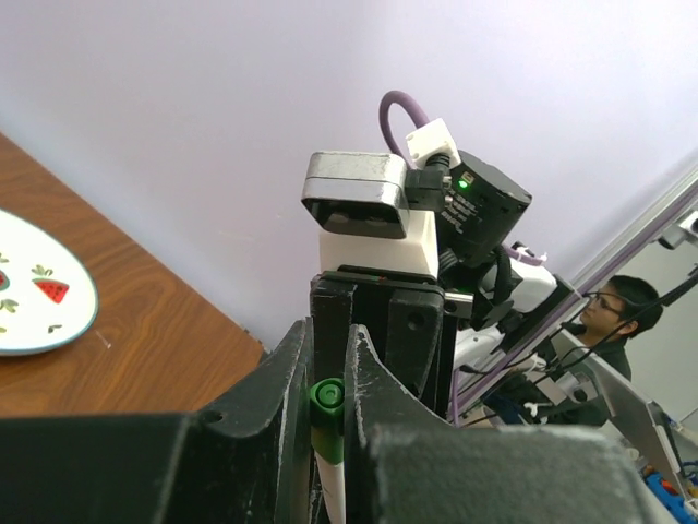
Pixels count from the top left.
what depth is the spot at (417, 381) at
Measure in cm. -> Around 18.7 cm.
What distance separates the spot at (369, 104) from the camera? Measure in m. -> Estimated at 0.665 m.
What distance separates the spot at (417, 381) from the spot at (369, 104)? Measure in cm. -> My estimate is 56.6 cm.
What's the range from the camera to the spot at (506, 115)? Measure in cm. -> I'd estimate 66.2 cm.
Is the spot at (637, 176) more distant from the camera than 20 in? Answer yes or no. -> Yes
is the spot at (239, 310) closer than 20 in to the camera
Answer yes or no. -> No
